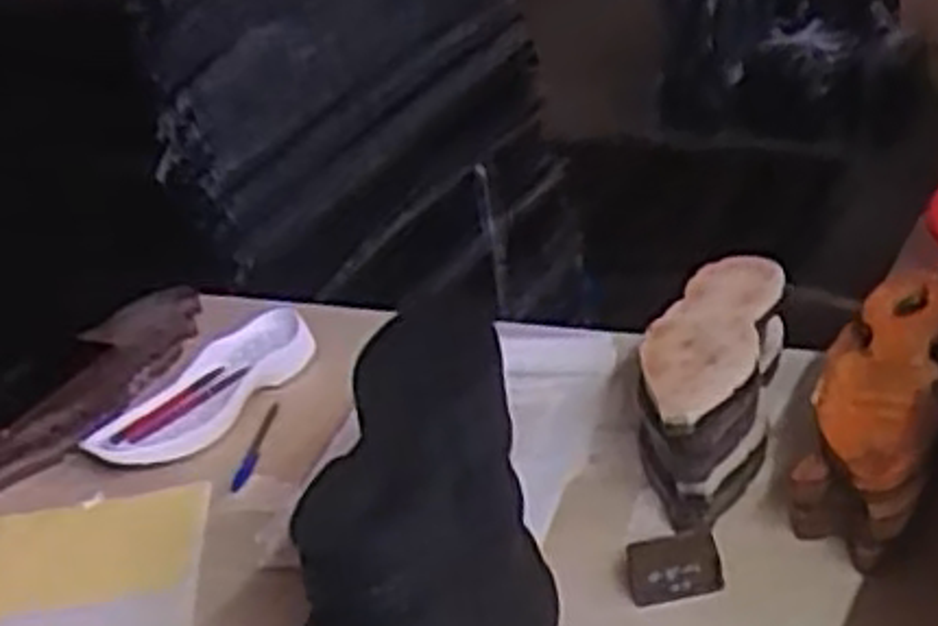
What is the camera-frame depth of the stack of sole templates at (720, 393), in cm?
105.7
